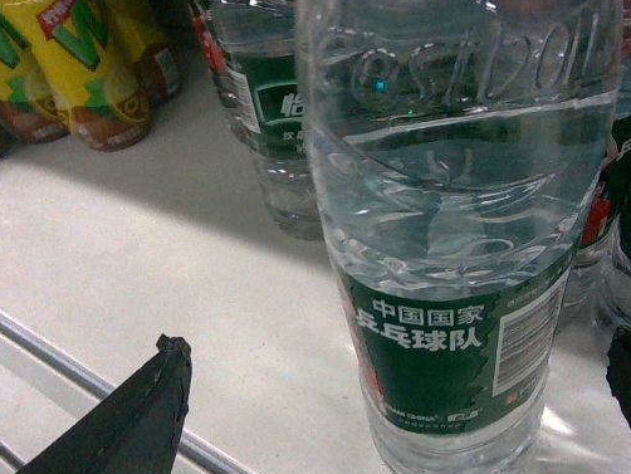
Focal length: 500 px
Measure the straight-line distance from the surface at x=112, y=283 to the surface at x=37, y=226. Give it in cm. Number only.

9.8

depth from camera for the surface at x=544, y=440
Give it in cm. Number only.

18.8

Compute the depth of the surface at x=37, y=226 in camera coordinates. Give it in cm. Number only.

35.7

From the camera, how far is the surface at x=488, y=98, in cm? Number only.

7.6

